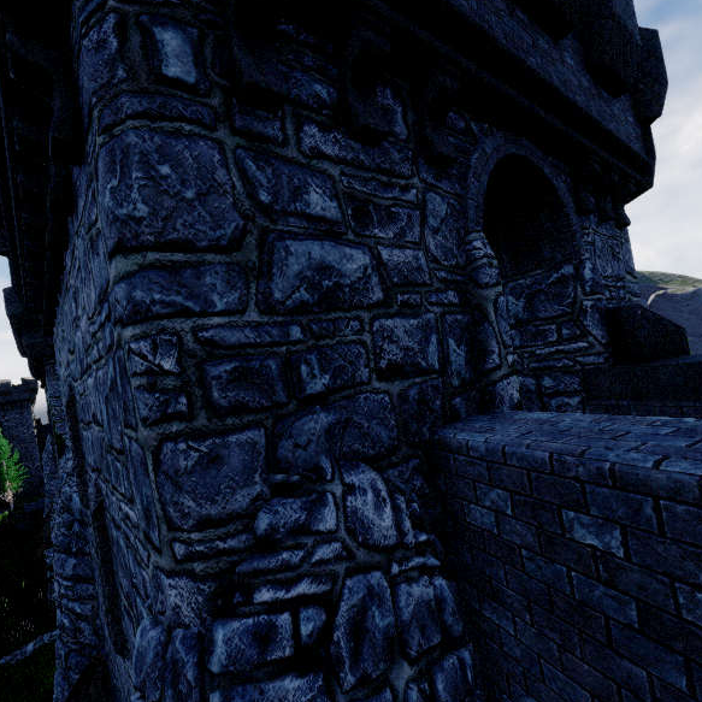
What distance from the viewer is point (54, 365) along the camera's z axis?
17.9m

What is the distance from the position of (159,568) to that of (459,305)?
11.1 ft

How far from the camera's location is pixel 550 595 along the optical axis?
2403 mm

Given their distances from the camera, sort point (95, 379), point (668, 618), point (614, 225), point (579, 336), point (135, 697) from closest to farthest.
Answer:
1. point (668, 618)
2. point (135, 697)
3. point (95, 379)
4. point (579, 336)
5. point (614, 225)

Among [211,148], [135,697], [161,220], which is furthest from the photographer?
[135,697]

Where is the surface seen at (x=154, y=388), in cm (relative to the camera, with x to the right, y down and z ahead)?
(-118, 23, 236)

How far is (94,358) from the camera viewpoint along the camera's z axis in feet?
12.8

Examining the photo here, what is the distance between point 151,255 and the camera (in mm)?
2335

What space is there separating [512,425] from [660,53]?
9713mm

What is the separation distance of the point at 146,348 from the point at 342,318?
136 cm

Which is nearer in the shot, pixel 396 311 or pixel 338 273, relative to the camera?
pixel 338 273

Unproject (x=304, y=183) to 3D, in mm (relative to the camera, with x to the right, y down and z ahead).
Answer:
(-353, -1275, 2971)

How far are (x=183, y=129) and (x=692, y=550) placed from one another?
3500mm

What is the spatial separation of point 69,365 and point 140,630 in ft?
17.2

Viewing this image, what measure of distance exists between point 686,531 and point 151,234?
315cm

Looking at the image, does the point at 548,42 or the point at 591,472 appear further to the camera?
the point at 548,42

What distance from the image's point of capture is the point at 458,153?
439 centimetres

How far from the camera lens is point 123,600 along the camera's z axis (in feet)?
14.1

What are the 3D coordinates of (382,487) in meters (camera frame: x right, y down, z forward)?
(0.24, 1.02, 2.87)

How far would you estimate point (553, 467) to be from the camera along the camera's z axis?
2.26 meters

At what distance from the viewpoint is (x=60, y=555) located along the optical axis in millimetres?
8367

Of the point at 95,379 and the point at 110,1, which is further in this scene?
the point at 95,379

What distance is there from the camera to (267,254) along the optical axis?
106 inches
